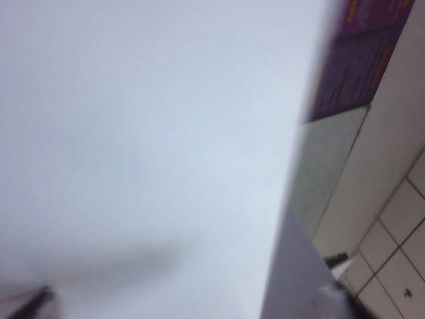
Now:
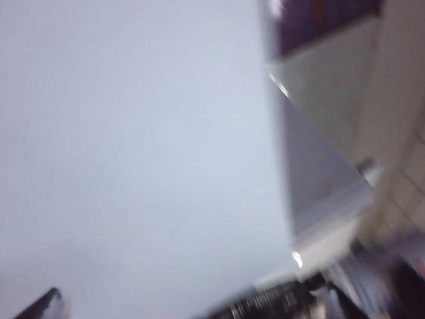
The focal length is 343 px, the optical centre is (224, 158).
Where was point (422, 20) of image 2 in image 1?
[405, 118]
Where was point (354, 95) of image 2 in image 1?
[331, 174]
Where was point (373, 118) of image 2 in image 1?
[344, 197]
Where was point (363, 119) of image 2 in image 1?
[335, 197]
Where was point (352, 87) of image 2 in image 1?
[331, 167]
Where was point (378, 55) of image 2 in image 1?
[360, 142]
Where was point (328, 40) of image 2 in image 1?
[319, 123]
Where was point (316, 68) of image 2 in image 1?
[303, 146]
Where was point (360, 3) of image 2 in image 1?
[354, 95]
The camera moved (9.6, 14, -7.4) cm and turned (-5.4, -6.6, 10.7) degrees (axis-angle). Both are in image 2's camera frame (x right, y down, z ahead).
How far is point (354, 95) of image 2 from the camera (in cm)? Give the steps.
Same point in image 1: (331, 174)
Lens distortion: small
Corrected for the turn = (331, 174) rotated by (5.4, 6.6, -10.7) degrees = (374, 117)
Disparity in y = 117 − 95 = 22 px
Pixels from centre = 117 − 158 = -41 px
Depth = (focal length × move down − pixels from centre × move ahead) / disparity = (343 × 14 − (-41) × (-7.4)) / 22 = (4802 − 303.4) / 22 = 4498.6 / 22 = 204.5 cm
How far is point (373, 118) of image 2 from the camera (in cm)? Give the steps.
Same point in image 1: (344, 197)
Lens distortion: small
Corrected for the turn = (344, 197) rotated by (5.4, 6.6, -10.7) degrees = (392, 138)
Disparity in y = 138 − 118 = 20 px
Pixels from centre = 138 − 158 = -20 px
Depth = (focal length × move down − pixels from centre × move ahead) / disparity = (343 × 14 − (-20) × (-7.4)) / 20 = (4802 − 148) / 20 = 4654 / 20 = 232.7 cm
